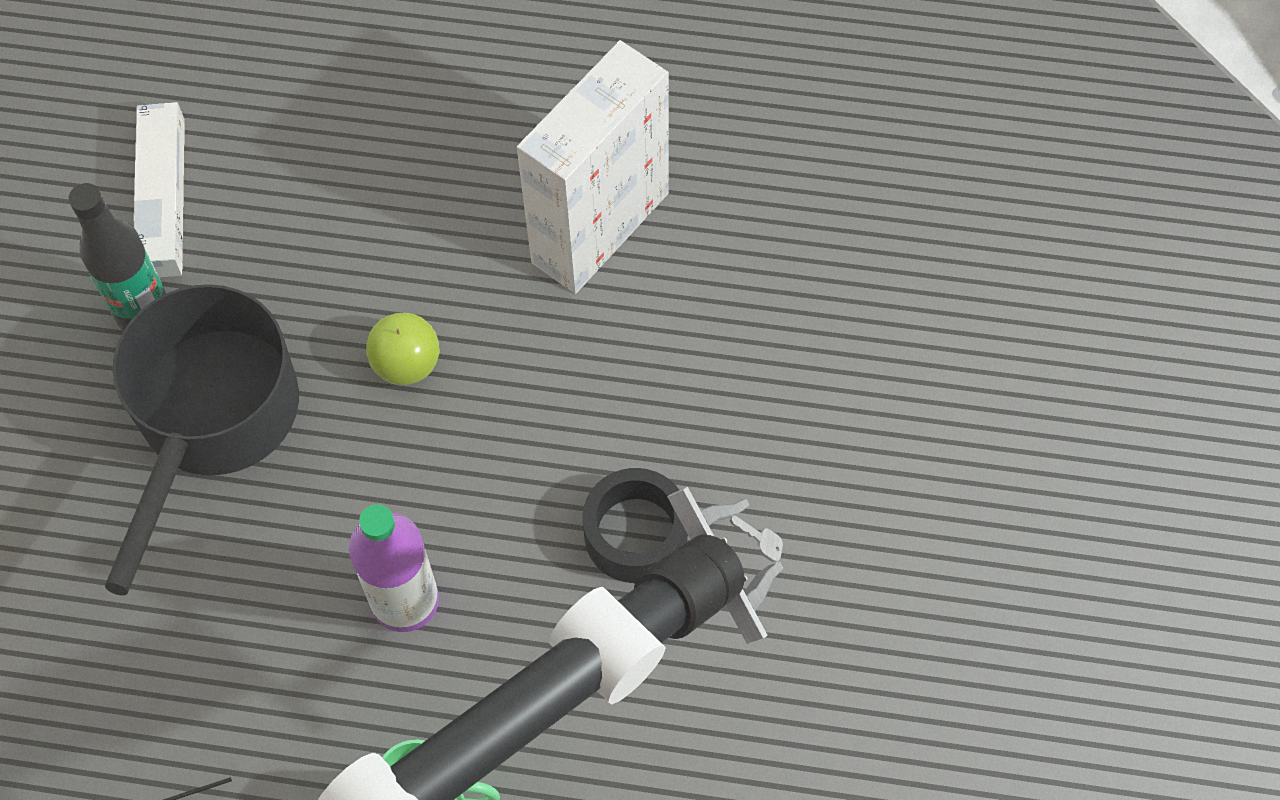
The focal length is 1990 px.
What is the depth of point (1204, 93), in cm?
218.9
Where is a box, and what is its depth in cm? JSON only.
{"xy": [160, 185], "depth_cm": 211.4}
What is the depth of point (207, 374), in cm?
205.3
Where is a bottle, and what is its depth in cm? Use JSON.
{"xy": [114, 256], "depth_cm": 194.2}
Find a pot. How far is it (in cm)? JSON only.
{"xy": [200, 389], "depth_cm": 204.6}
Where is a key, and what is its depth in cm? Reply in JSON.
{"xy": [764, 538], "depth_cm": 163.7}
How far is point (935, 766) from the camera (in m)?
1.872
